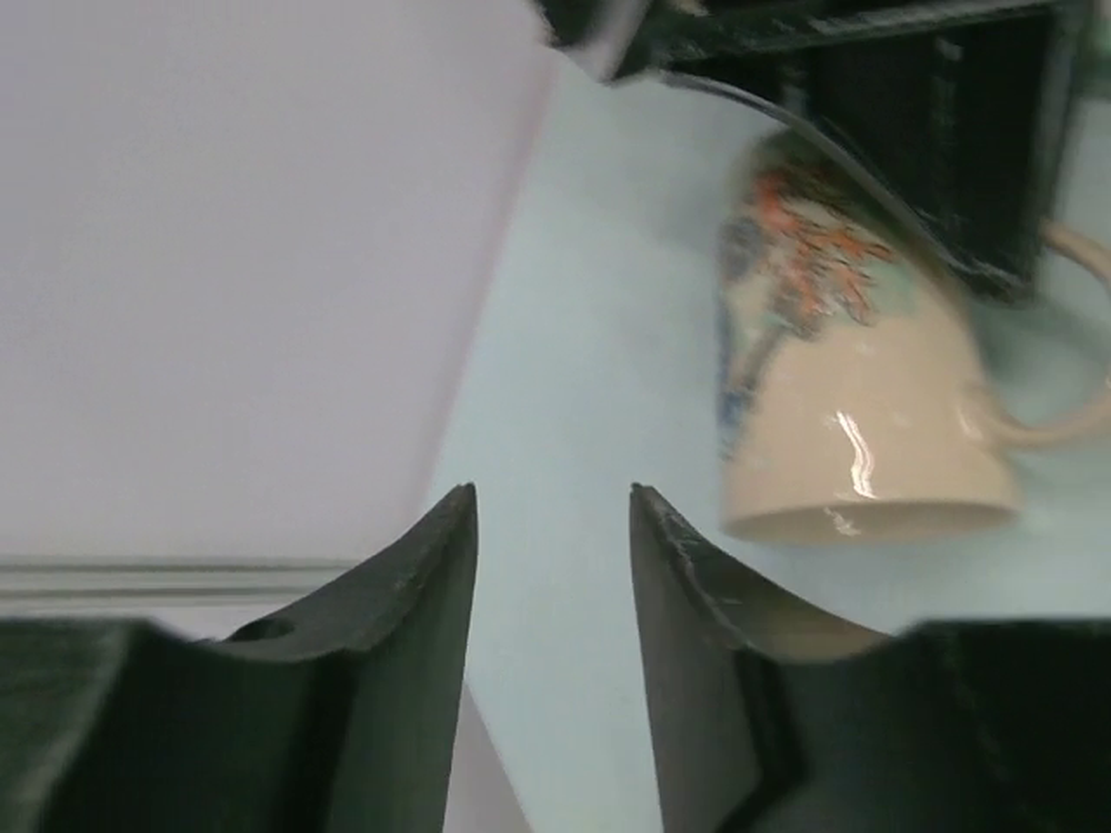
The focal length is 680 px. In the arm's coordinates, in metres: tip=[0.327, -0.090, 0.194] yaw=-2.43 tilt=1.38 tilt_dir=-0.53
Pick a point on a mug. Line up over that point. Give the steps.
Mug: pixel (865, 429)
Where the gripper would land: (993, 547)
Gap right in the picture ≈ 0.011 m (measured parallel to the ground, though from here the point appears left of the landing spot)
Gap up in the picture ≈ 0.029 m
Picture right, in the arm's axes = (cos(yaw), sin(yaw)) = (cos(-2.43), sin(-2.43)) = (-0.757, -0.653)
Picture up, in the arm's axes = (-sin(yaw), cos(yaw)) = (0.653, -0.757)
Move = gap right × picture right + gap up × picture up = 0.011 × (-0.757, -0.653) + 0.029 × (0.653, -0.757) = (0.011, -0.029) m
Target = tip + move = (0.327, -0.090) + (0.011, -0.029) = (0.338, -0.119) m
Length of the move = √(0.011² + (-0.029)²) = 0.031 m
Lined up to begin with (within 0.02 m)? 0.031 ≥ 0.02, so no
